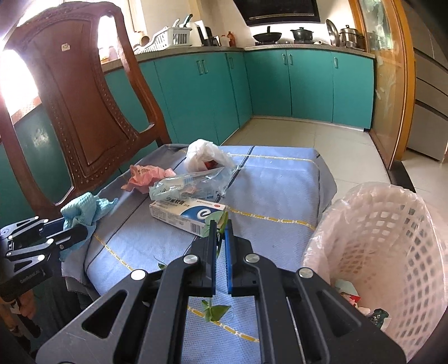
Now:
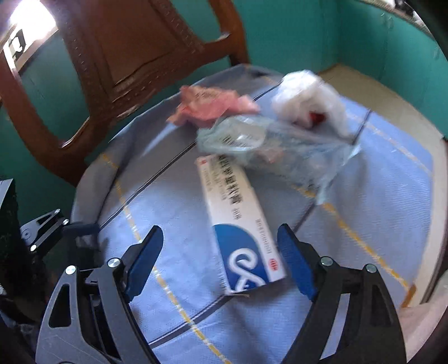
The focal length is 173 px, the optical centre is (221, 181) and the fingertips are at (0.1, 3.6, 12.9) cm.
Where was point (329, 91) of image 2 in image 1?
[212, 146]
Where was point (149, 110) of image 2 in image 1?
[109, 184]
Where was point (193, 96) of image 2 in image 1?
[136, 171]
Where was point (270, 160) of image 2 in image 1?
[191, 192]
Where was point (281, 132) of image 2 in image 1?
[192, 177]
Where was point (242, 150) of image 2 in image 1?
[175, 190]
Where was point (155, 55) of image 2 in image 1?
[111, 145]
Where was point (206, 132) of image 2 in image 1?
[152, 188]
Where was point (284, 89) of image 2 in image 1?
[188, 154]
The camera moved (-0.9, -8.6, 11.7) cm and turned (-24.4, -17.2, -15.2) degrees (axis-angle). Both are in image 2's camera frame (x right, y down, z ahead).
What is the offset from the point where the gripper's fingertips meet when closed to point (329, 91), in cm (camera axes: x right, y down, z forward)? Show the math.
Same point in image 1: (212, 146)
Lens distortion: too large to triangulate
Depth ≈ 14.0 cm
Right of the camera ≈ 11.6 cm
Down from the camera ≈ -9.8 cm
From the fingertips = (right, down, depth) - fingertips = (11.6, -9.8, 14.0) - (0.1, 3.6, 12.9) = (11.5, -13.4, 1.1) cm
Between the fingers? no
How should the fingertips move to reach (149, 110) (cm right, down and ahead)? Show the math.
Same point in image 1: (109, 184)
Lens distortion: too large to triangulate
Depth ≈ 25.6 cm
Right of the camera ≈ -12.2 cm
Down from the camera ≈ -12.1 cm
From the fingertips = (right, down, depth) - fingertips = (-12.2, -12.1, 25.6) - (0.1, 3.6, 12.9) = (-12.3, -15.7, 12.7) cm
Between the fingers? no
